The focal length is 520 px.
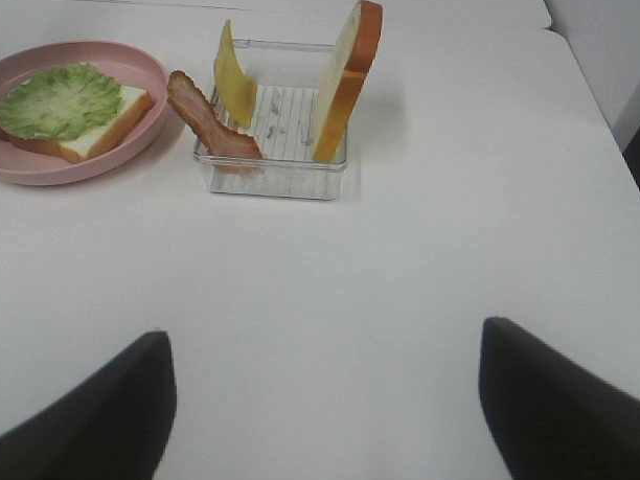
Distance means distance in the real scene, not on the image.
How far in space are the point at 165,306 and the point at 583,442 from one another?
358 mm

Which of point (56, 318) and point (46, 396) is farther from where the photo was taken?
point (56, 318)

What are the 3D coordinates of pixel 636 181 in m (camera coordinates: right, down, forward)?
(0.315, -0.059, 0.525)

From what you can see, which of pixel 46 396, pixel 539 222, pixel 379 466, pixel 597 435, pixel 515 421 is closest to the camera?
pixel 597 435

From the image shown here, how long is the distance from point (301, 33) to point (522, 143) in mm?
301

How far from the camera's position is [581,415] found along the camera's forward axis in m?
0.080

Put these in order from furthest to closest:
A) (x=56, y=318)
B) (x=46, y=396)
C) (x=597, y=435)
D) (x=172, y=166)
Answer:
(x=172, y=166), (x=56, y=318), (x=46, y=396), (x=597, y=435)

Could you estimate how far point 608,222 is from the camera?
18.29 inches

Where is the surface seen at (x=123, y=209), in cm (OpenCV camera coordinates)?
(-17.3, -2.7, 46.2)

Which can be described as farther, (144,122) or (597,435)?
(144,122)

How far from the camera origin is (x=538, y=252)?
44.2 cm

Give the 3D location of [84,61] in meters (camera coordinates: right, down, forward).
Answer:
(-0.260, -0.197, 0.576)

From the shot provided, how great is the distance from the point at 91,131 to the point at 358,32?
10.29 inches

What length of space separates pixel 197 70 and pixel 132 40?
0.338 feet

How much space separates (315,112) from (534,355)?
17.63 inches

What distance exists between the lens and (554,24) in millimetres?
687

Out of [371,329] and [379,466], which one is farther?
[371,329]

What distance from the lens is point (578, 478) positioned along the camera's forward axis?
82 millimetres

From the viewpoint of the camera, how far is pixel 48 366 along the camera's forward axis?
370mm

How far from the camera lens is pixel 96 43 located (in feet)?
1.872

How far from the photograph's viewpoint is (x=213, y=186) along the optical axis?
47.4cm

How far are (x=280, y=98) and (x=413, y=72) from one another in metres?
0.159

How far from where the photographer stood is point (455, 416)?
1.160 ft
